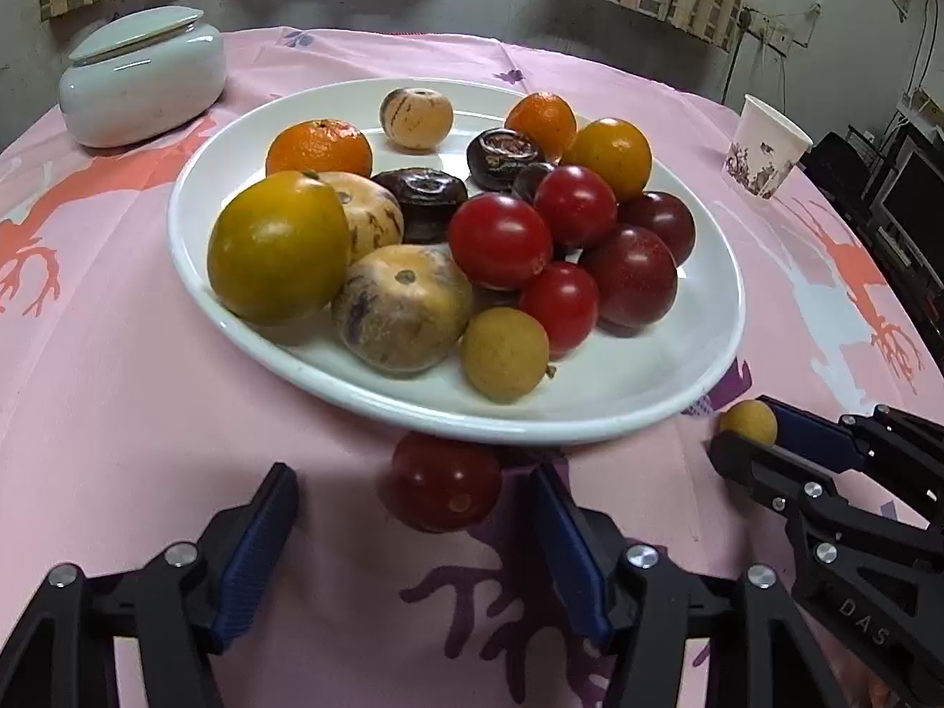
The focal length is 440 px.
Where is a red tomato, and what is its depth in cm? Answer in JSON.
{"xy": [497, 237], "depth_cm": 12.1}
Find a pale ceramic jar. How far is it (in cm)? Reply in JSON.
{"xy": [149, 70], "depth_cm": 20.1}
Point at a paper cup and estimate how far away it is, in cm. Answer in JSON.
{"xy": [758, 166], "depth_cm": 25.1}
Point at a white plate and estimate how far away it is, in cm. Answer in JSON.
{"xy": [612, 388], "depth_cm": 13.9}
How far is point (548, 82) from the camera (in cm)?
33.9
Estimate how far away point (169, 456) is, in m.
0.118
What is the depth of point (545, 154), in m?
0.220
